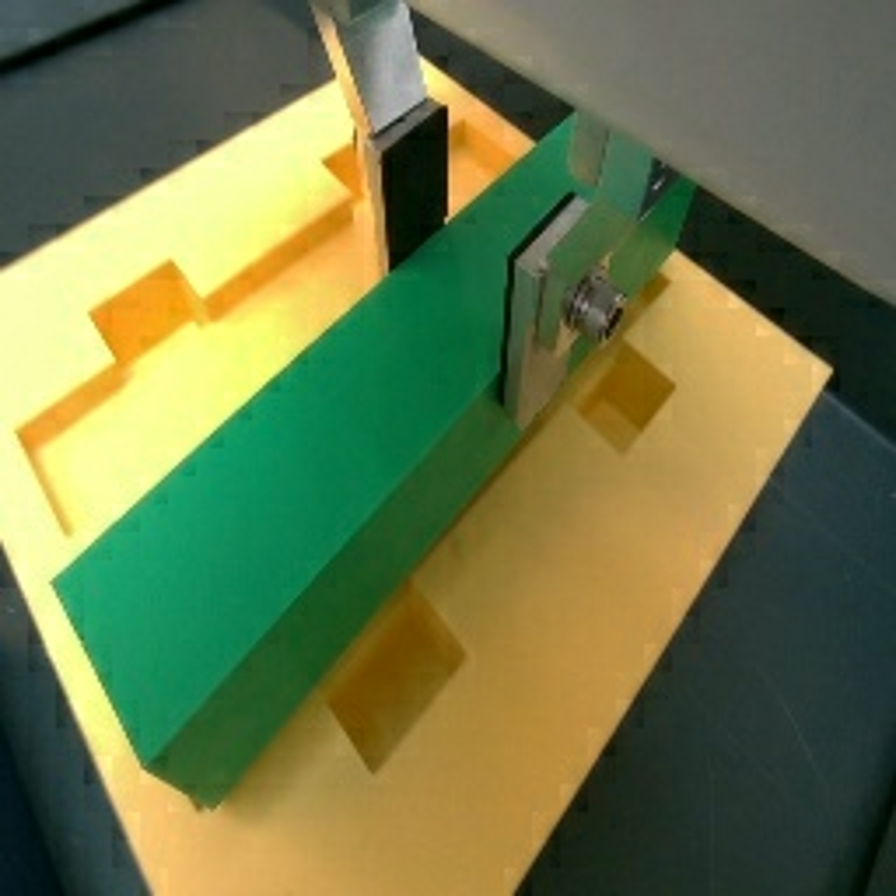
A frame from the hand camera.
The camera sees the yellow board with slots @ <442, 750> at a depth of five inches.
